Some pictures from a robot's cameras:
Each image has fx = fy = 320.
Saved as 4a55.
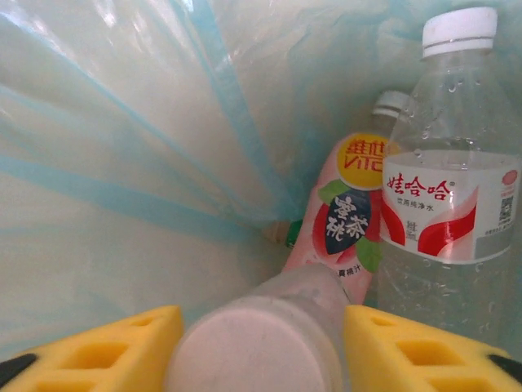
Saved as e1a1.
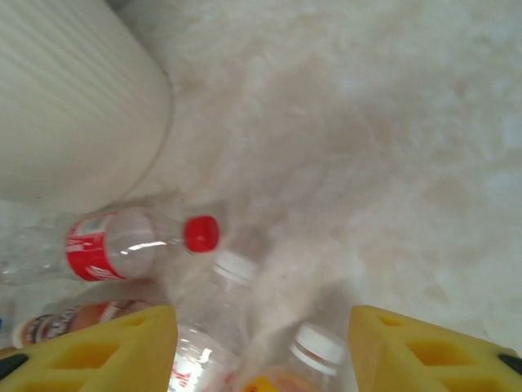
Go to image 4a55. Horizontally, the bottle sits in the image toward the right.
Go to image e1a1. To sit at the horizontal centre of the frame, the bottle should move right.
